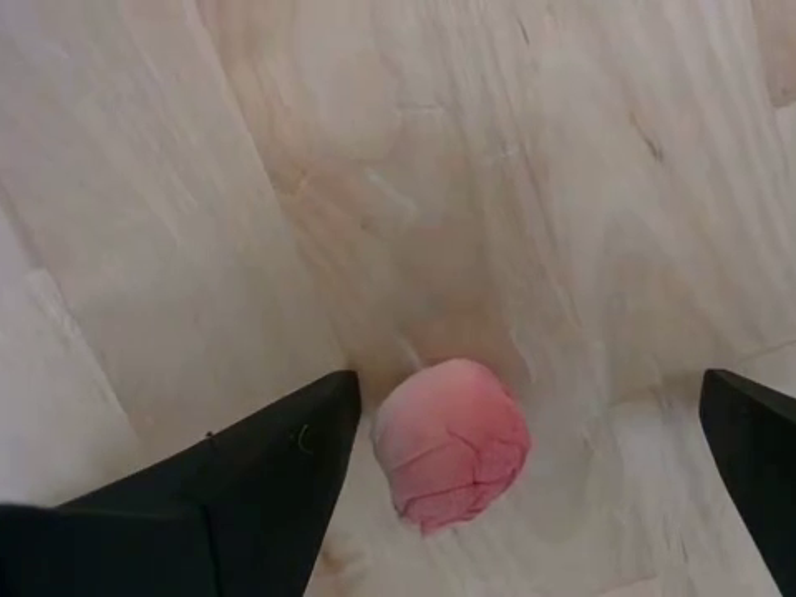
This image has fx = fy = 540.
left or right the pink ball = Left
